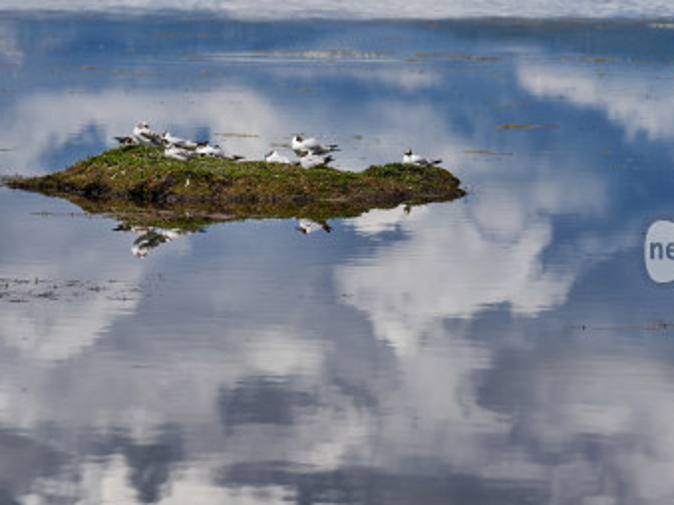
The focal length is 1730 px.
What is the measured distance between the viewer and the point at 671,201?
36.9 metres

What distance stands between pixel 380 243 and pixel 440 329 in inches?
284

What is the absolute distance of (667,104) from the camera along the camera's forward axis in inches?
2287

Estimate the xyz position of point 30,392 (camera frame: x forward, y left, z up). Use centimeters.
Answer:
(2012, 357, -164)

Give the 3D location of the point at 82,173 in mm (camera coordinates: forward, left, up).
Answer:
(36989, 5458, 1684)

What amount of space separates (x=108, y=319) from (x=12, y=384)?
3771 mm

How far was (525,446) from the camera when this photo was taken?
18.4 m

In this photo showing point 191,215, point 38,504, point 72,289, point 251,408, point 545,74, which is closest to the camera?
point 38,504

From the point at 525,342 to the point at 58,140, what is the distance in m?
25.0

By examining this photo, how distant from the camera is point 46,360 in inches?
853

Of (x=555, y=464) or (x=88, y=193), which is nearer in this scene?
(x=555, y=464)

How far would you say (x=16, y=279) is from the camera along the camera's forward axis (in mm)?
26891

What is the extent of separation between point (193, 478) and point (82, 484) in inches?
43.2

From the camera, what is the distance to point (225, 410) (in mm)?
19475

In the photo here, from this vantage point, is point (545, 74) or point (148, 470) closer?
point (148, 470)

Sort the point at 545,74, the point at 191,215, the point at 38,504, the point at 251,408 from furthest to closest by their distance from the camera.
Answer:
1. the point at 545,74
2. the point at 191,215
3. the point at 251,408
4. the point at 38,504

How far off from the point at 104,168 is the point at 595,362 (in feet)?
55.9

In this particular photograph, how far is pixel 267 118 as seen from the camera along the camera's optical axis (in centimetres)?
5171

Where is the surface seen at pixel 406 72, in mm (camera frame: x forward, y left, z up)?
(69530, -2788, 7219)

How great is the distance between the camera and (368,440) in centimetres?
1849

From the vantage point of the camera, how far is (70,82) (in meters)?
62.1

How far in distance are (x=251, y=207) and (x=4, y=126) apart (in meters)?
16.3

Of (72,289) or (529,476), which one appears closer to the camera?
(529,476)
